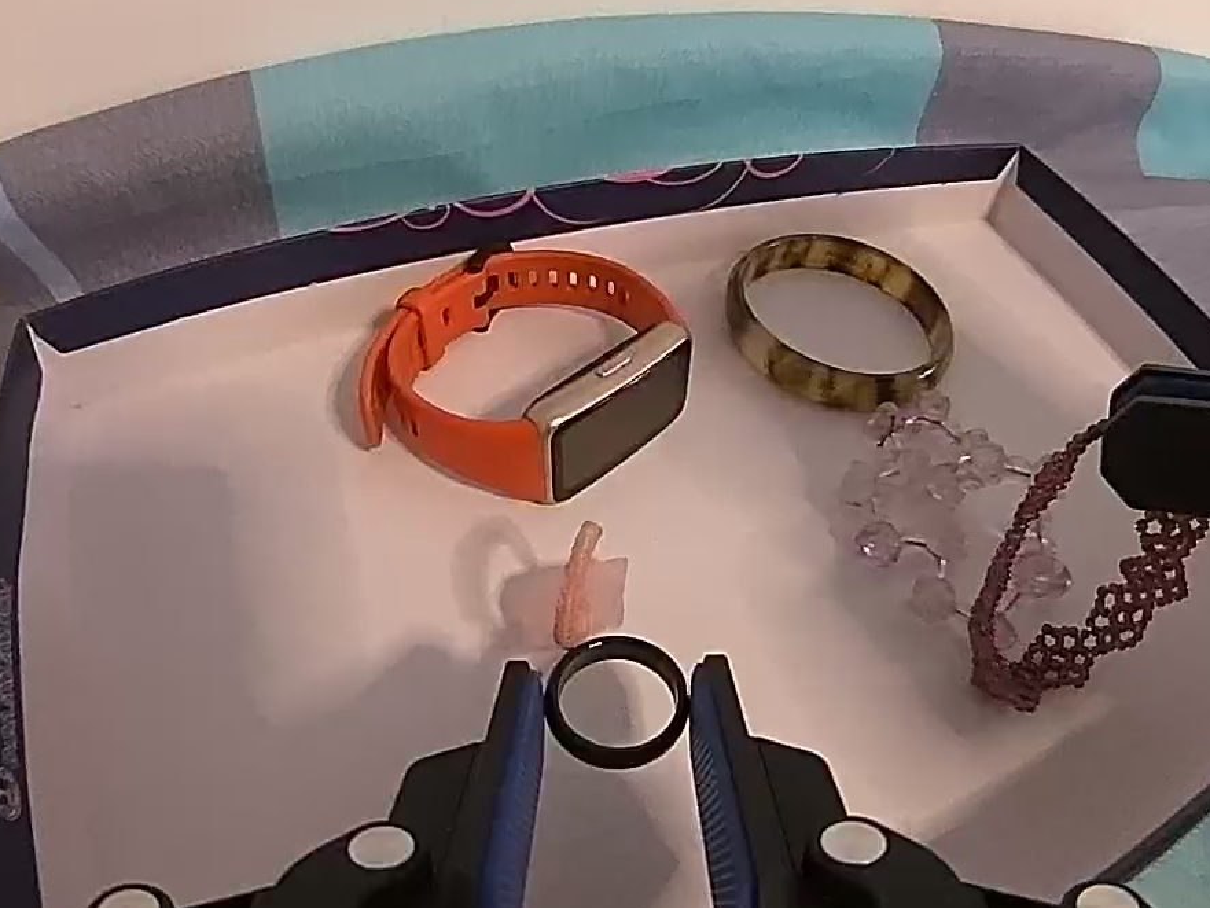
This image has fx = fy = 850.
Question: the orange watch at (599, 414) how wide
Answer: 6.6 centimetres

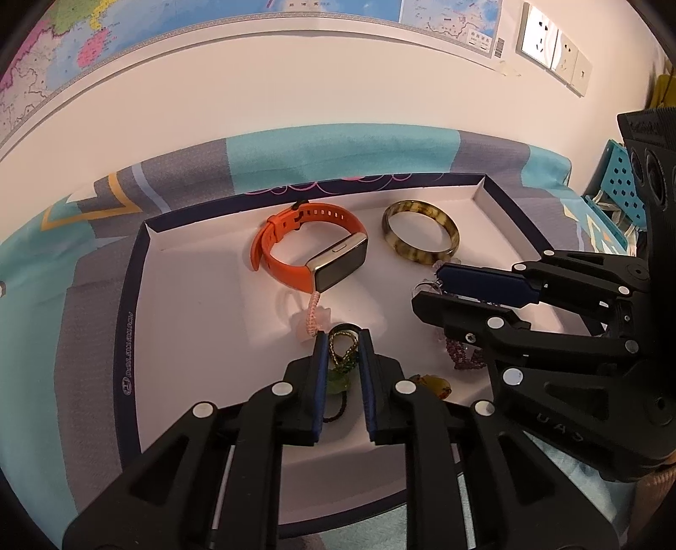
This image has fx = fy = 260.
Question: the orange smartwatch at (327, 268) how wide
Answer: 6.5 centimetres

